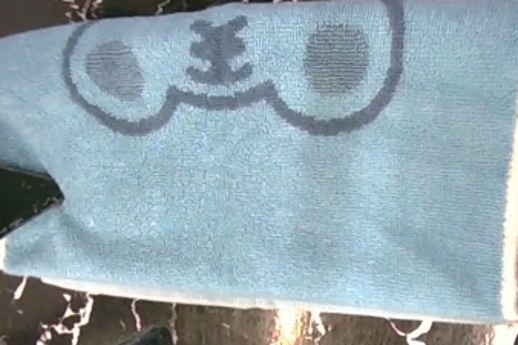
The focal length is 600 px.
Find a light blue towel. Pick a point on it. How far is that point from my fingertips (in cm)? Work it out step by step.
Where the fingertips would meet: at (340, 342), depth: about 14.9 cm
Light blue towel: at (327, 157), depth: about 24.3 cm
Forward = object depth - fingertip depth = 24.3 - 14.9 = 9.4 cm
Right of the fingertips: about -0.7 cm
Down from the fingertips: about -6.3 cm
Straight-line distance = sqrt(forward^2 + right^2 + down^2) = sqrt(9.4^2 + (-0.7)^2 + (-6.3)^2) = 11.3 cm
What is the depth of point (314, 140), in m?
0.24
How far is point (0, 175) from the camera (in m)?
0.27
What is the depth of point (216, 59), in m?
0.25
